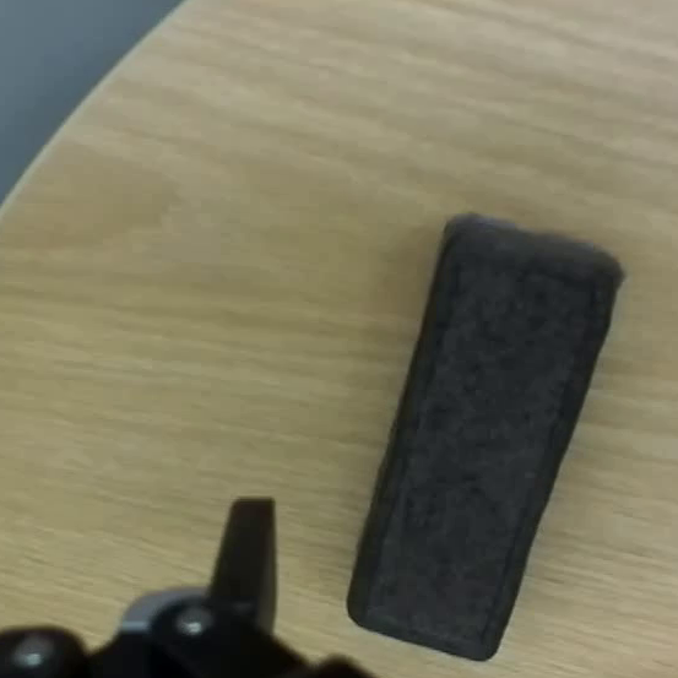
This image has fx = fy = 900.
Estimate how far from the lens the charcoal eraser at (489, 441) is. Measure in mm.
264
Estimate how far from the lens the wood-grained desk at (107, 379) is. Measure in mm.
308
Ignore everything else; how wide is the charcoal eraser at (489, 441)? Measure in mm.
50
Give an estimate of the overall length of the charcoal eraser at (489, 441). Measure in mm.
133
